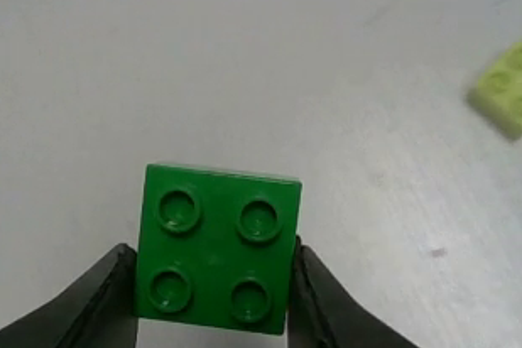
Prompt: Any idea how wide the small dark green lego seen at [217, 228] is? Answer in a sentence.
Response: From the image, the width of the small dark green lego seen at [217, 228] is estimated at 31 mm.

